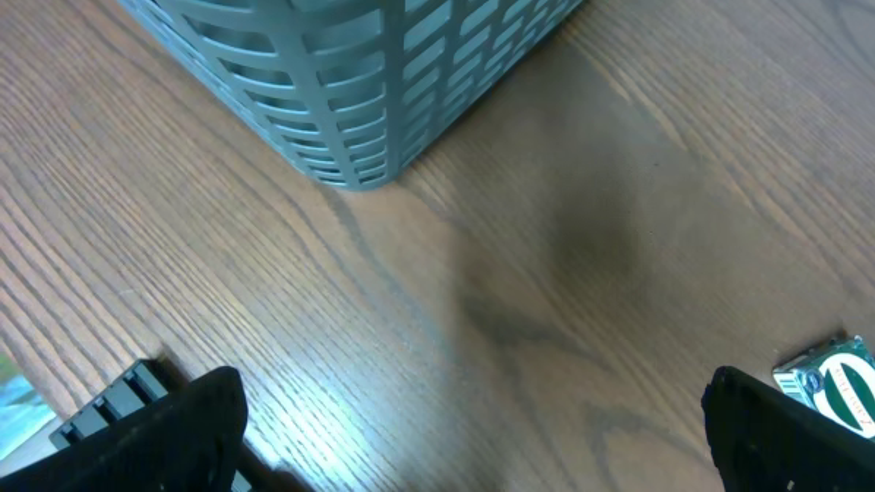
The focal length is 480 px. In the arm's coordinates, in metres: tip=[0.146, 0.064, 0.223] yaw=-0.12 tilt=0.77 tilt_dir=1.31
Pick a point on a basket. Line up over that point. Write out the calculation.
Basket: at (346, 53)
Spot straight below the gripper: (422, 385)
Error right in the image: about -0.039 m
Error up in the image: about 0.113 m
Image right, in the arm's axes = (cos(yaw), sin(yaw)) = (cos(-0.12), sin(-0.12)) = (0.993, -0.120)
Image up, in the arm's axes = (-sin(yaw), cos(yaw)) = (0.120, 0.993)
Move = error right * image right + error up * image up = -0.039 * (0.993, -0.120) + 0.113 * (0.120, 0.993) = (-0.025, 0.117) m
New position = tip + move = (0.146, 0.064) + (-0.025, 0.117) = (0.121, 0.181) m
Length of the move = sqrt((-0.025)^2 + 0.117^2) = 0.120 m
Lined up before the move (within 0.02 m)? 0.120 >= 0.02, so no
